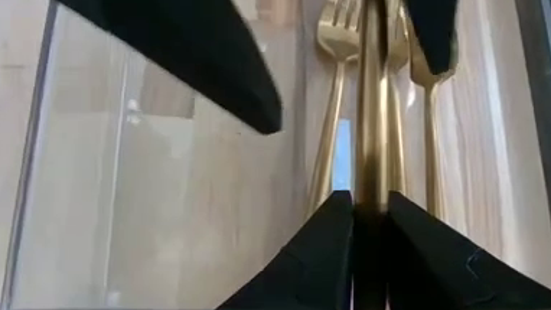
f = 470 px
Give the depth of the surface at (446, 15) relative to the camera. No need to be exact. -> About 7 centimeters.
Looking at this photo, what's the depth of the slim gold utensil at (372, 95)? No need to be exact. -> About 9 centimeters.
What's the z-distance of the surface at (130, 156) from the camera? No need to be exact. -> About 20 centimeters.
